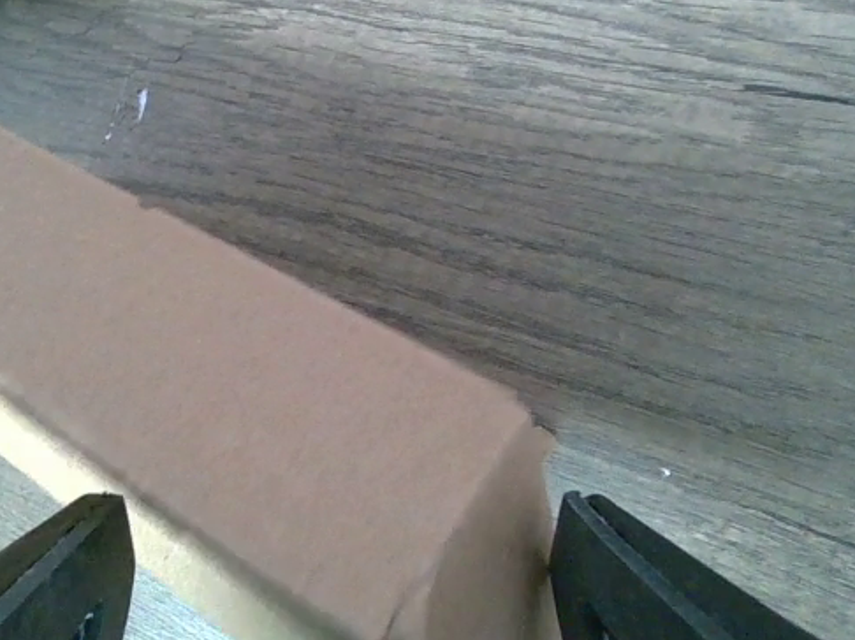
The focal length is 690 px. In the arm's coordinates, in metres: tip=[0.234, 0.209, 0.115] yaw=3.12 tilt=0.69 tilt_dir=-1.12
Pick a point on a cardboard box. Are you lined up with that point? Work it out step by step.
Cardboard box: at (331, 486)
Going straight down, the gripper lands at: (342, 536)
Offset right in the image ≈ -0.003 m
Offset up in the image ≈ 0.006 m
Image right, in the arm's axes = (cos(yaw), sin(yaw)) = (cos(3.12), sin(3.12)) = (-1.000, 0.022)
Image up, in the arm's axes = (-sin(yaw), cos(yaw)) = (-0.022, -1.000)
Move = offset right · image right + offset up · image up = -0.003 · (-1.000, 0.022) + 0.006 · (-0.022, -1.000) = (0.003, -0.006) m
New position = tip + move = (0.234, 0.209) + (0.003, -0.006) = (0.237, 0.203) m
Length of the move = √(0.003² + (-0.006)²) = 0.007 m
Lined up (within 0.02 m)? 0.007 < 0.02, so yes
